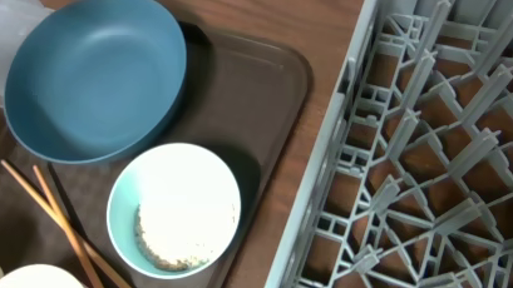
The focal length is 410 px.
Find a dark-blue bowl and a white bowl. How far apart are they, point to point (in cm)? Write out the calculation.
Dark-blue bowl: at (97, 69), depth ≈ 47.4 cm
White bowl: at (178, 182), depth ≈ 39.4 cm
Offset across the image ≈ 16.7 cm
Depth offset = 47.4 − 39.4 = 8.0 cm
Total distance = √(offset across the image² + depth offset²) = √(16.7² + 8.0²) = 18.5 cm
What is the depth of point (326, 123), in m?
0.297
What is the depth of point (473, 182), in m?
0.351
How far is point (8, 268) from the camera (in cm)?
41.7
